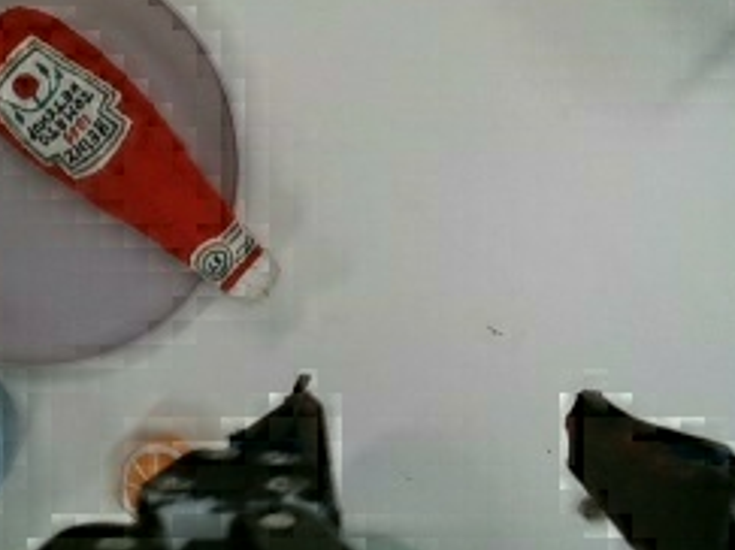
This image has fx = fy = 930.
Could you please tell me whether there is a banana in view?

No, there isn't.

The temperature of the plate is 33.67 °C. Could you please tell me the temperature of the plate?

It is 33.67 °C.

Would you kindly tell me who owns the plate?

Sorry, the photo can't tell me.

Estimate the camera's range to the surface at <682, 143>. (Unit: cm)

58.0 cm

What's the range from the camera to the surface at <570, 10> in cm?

56.8 cm

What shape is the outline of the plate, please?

It appears round.

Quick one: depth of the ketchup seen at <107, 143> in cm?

49.1 cm

